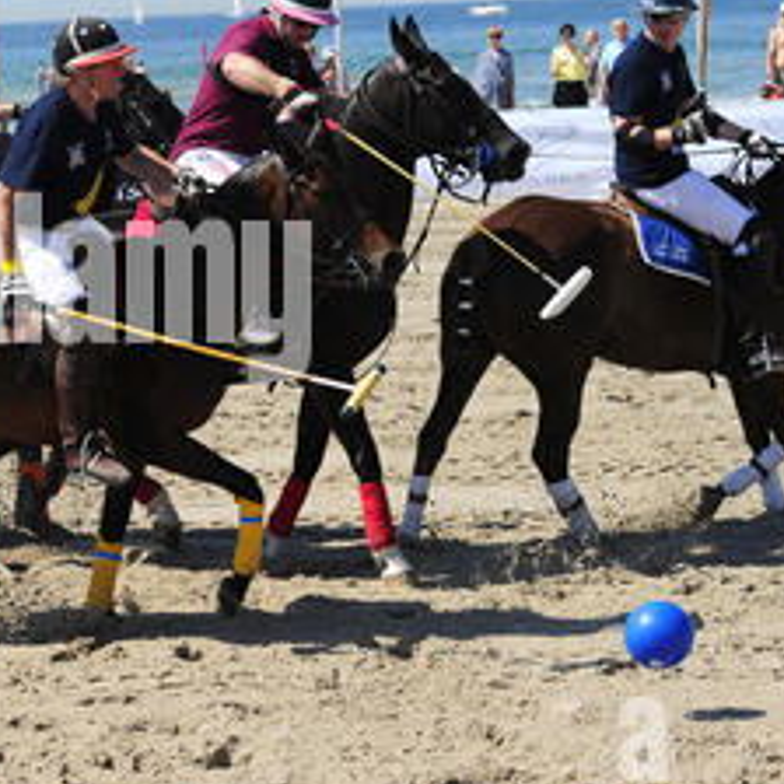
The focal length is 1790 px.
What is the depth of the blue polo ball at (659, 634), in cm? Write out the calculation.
Endpoints: (622, 634), (695, 634)
Actual span ≈ 27.5 cm
Span in the image = 695 - 622 = 73 px
Distance from the camera = focal length × actual span / span in the image = 1790 × 27.5 / 73 = 674.3 cm
